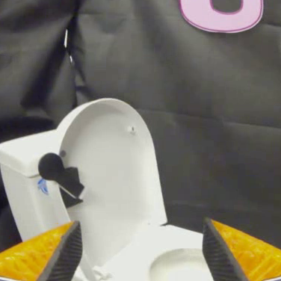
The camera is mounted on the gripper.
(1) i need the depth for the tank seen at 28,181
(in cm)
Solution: The tank seen at 28,181 sits about 37 centimeters away.
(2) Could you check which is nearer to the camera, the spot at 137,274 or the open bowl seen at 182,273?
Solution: The spot at 137,274 sits closer.
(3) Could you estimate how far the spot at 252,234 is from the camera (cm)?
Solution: The depth is 84 centimeters.
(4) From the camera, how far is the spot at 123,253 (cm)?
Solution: Close to 53 centimeters.
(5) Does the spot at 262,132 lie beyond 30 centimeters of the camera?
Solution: yes
